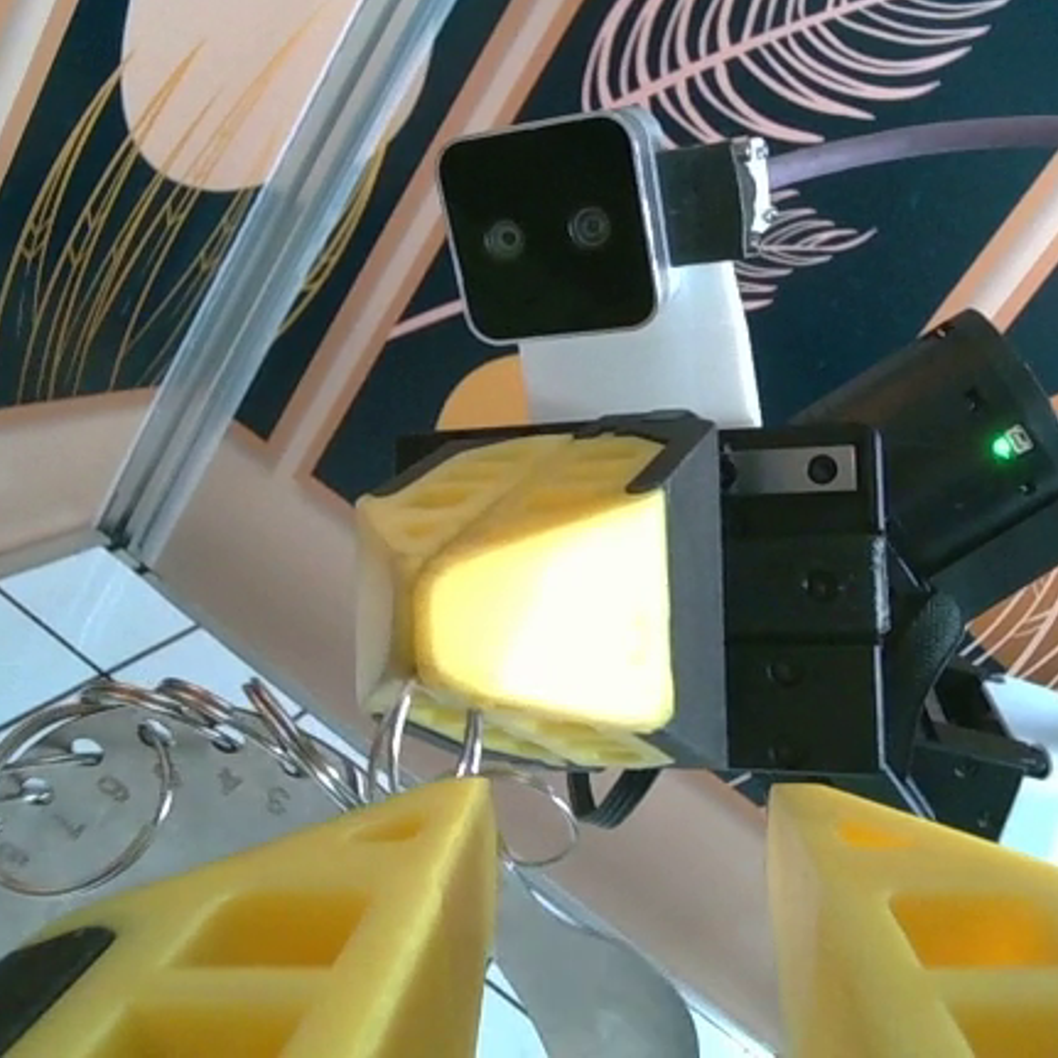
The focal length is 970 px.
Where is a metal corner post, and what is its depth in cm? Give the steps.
Pixel: (362, 82)
Opposite edges: (263, 188), (332, 224)
Apparent span = √((332 − 263)² + (224 − 188)²) = 78 px
Physical span ≈ 5.2 cm
Distance = focal length × physical span ÷ apparent span = 970 × 5.2 ÷ 78 = 64.7 cm
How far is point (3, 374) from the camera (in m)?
0.566
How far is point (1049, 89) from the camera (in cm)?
58.5
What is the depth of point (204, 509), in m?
0.780
